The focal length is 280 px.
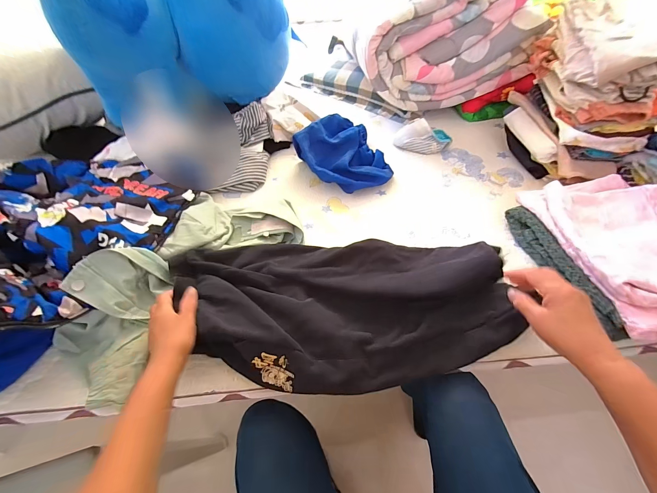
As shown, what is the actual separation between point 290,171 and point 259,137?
139 millimetres

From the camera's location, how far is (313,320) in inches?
17.73

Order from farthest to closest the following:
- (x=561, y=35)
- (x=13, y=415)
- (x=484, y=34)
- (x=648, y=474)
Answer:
(x=484, y=34)
(x=561, y=35)
(x=13, y=415)
(x=648, y=474)

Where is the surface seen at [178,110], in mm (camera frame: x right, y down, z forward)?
(-417, -379, 778)

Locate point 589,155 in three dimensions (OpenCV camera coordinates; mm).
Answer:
(610, -212, 653)

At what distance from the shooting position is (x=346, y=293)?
0.51 m

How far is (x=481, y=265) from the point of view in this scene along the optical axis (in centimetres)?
49.9

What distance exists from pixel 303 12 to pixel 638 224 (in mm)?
2086

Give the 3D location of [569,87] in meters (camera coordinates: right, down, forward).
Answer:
(0.539, -0.355, 0.626)

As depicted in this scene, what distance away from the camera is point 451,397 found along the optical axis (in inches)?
17.65

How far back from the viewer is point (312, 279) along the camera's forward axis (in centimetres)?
51.9

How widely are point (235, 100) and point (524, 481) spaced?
1.03 m

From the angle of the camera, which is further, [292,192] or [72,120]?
[72,120]

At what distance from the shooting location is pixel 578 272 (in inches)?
18.98

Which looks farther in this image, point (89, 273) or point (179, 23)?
point (179, 23)

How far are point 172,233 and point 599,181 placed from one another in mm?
900

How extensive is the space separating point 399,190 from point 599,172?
18.51 inches

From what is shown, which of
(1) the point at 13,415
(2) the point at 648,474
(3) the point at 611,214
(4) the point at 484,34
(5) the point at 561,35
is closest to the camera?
(2) the point at 648,474

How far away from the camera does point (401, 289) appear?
1.632 feet

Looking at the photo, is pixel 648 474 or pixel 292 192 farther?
pixel 292 192

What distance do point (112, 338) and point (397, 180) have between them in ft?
2.27

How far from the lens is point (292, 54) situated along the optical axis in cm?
126.0

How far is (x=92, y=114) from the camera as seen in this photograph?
0.84m
